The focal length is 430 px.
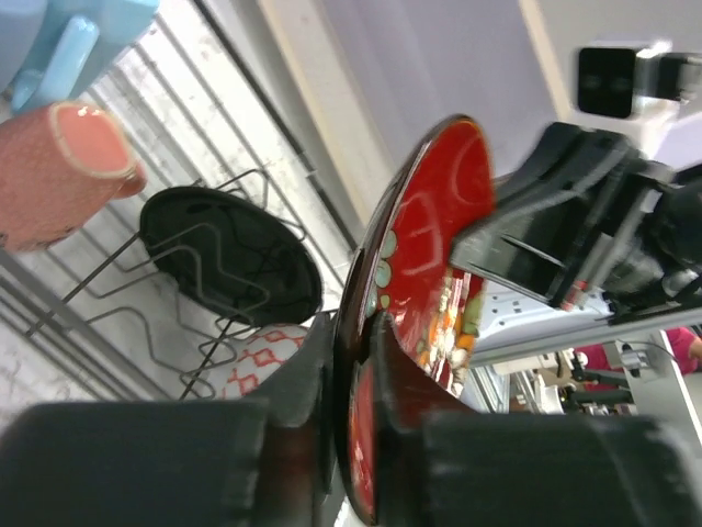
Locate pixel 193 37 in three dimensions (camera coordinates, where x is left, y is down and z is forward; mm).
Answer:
(191, -265, 496)

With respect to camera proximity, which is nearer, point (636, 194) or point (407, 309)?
point (407, 309)

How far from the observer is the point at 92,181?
0.220 metres

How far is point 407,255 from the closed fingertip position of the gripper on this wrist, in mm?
44

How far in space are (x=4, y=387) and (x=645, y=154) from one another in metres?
0.403

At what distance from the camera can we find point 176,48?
0.464 meters

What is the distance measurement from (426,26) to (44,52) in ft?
2.065

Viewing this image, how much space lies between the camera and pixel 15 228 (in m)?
0.232

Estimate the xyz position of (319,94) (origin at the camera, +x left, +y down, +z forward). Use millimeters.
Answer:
(52, -235, 592)

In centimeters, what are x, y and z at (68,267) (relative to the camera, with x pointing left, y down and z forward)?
(20.4, 0.2, 30.1)

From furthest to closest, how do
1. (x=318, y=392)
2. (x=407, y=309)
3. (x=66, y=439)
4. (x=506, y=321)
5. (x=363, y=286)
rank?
(x=506, y=321)
(x=407, y=309)
(x=363, y=286)
(x=318, y=392)
(x=66, y=439)

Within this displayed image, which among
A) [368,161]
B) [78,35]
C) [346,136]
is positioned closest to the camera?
[78,35]

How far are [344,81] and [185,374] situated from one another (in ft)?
1.734

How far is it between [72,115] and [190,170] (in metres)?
0.214

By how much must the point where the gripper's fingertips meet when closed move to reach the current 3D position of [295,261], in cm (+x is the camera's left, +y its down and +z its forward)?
(4.4, -2.1, 16.6)

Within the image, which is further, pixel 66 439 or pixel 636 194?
pixel 636 194

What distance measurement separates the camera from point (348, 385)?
116mm

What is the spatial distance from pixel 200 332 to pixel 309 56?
0.424 meters

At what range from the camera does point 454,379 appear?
235mm

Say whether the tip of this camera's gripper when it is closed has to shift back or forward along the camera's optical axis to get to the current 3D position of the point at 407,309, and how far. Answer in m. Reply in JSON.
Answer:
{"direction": "forward", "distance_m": 0.041}

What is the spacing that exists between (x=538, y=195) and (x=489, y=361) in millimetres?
655

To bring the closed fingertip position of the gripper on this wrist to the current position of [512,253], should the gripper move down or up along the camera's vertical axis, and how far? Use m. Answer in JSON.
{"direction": "up", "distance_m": 0.025}

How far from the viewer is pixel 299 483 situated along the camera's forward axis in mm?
62

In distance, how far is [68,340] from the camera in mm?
287

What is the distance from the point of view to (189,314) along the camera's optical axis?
37.7 cm

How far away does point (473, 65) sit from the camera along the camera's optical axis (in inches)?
28.52
